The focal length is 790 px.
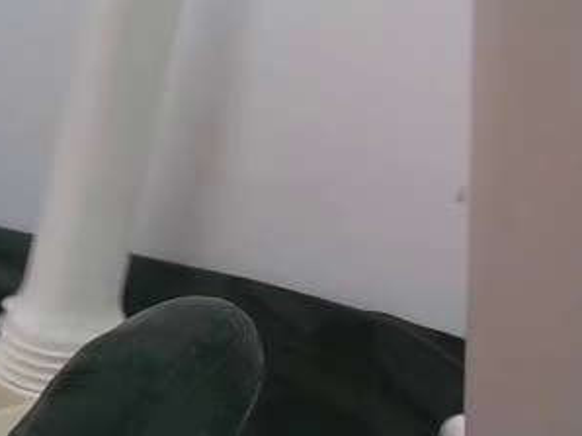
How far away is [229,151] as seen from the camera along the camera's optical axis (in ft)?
1.584

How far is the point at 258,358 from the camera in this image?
0.326 feet

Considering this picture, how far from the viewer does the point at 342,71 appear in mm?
467

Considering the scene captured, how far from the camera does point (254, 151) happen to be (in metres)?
0.482

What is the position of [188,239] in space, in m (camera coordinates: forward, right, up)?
(0.499, -0.061, -0.013)

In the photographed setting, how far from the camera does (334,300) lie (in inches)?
19.88

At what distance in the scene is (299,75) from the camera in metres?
0.469

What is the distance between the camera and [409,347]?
50.8cm

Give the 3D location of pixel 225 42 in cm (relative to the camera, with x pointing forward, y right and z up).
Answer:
(46.7, -3.6, 10.1)

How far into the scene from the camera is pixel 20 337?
35.4cm

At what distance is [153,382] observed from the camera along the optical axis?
76 millimetres

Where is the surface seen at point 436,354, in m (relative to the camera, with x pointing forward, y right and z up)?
(0.502, 0.094, -0.089)
